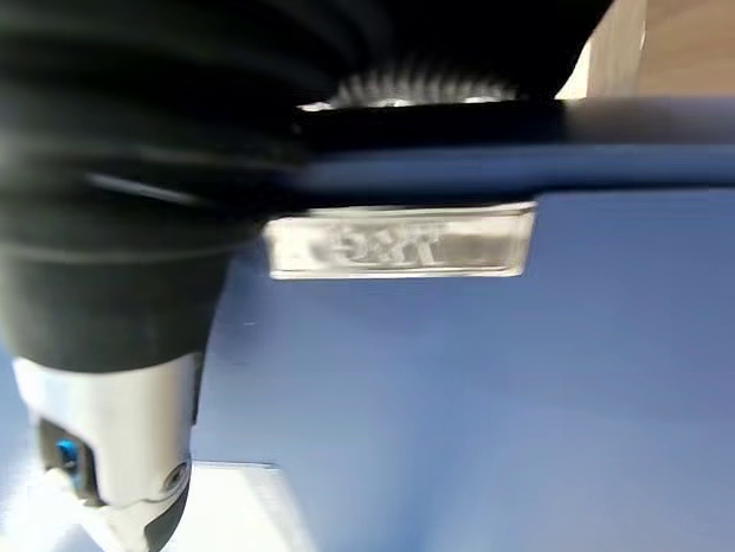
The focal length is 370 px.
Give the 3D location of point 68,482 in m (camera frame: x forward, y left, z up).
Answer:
(0.086, 0.074, -0.051)

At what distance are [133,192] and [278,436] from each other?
0.094 metres

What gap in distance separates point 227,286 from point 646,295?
0.105 meters

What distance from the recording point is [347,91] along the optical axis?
2.51 inches

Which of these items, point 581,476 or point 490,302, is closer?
point 490,302

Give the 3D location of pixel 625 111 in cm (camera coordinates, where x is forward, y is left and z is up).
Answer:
(7.9, -5.2, 3.3)

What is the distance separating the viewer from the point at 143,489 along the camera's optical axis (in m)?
0.096

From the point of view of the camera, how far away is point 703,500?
0.553ft

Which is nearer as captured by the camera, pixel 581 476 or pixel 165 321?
pixel 165 321

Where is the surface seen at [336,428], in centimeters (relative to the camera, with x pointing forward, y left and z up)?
(12.2, 1.0, -5.1)

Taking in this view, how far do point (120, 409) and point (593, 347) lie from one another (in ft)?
0.389

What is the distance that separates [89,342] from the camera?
73 mm

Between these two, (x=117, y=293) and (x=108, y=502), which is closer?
(x=117, y=293)

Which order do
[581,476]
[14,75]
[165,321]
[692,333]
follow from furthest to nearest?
[581,476] → [692,333] → [165,321] → [14,75]

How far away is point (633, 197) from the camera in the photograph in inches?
3.43

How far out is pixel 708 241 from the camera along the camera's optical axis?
0.293ft

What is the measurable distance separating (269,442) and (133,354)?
2.63 inches

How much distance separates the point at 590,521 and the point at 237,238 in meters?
0.161

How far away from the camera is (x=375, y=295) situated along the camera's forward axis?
0.091 meters

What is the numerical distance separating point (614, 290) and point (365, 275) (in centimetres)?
6.2

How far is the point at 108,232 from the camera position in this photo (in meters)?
0.064

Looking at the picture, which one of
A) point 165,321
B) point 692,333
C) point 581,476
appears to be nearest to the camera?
point 165,321

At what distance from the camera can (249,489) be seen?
138mm
